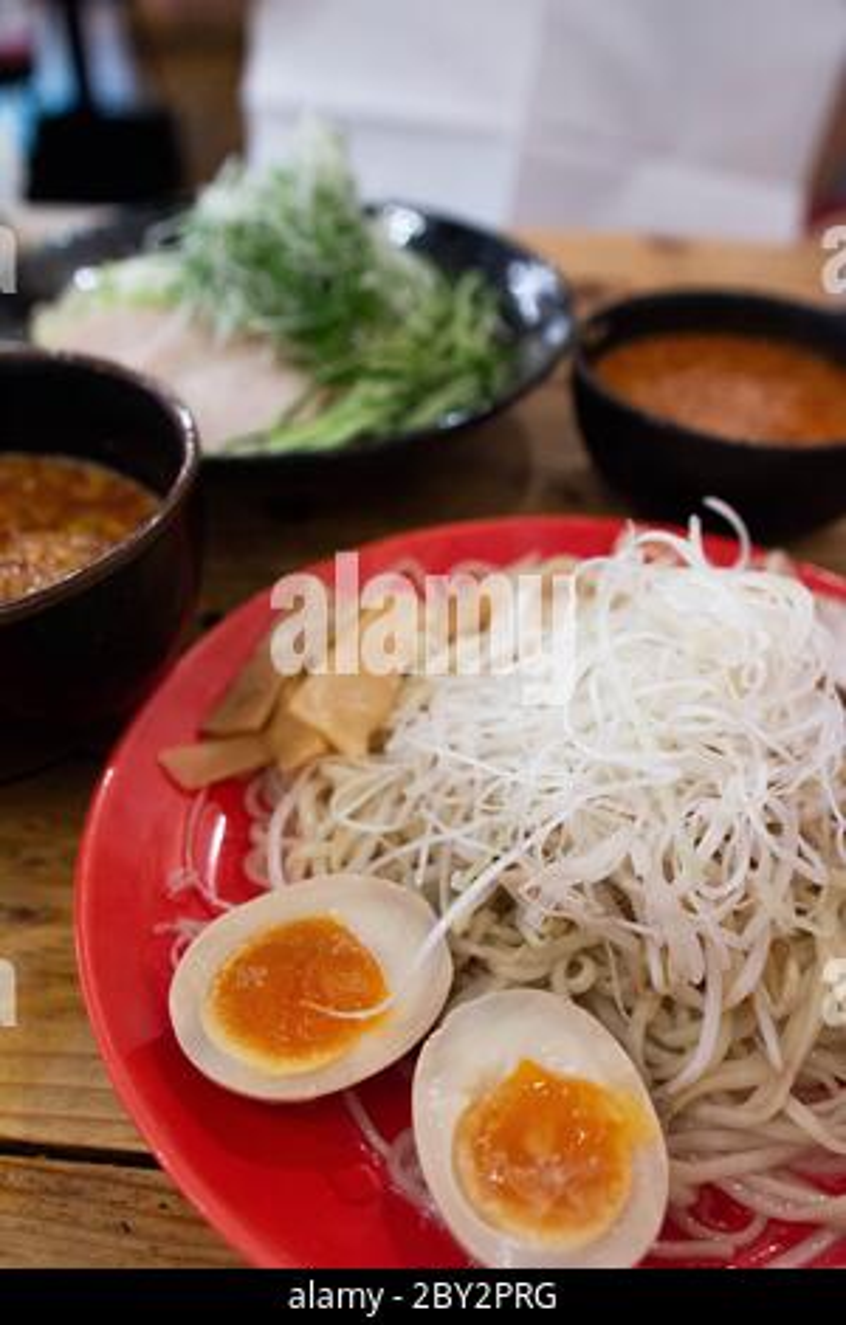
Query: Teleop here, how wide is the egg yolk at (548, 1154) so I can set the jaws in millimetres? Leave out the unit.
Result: 32
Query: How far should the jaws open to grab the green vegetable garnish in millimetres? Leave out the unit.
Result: 113
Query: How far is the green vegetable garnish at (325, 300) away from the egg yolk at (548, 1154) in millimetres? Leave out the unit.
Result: 315
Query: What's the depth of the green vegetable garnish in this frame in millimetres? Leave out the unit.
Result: 573
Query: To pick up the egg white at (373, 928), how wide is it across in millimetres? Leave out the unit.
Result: 41
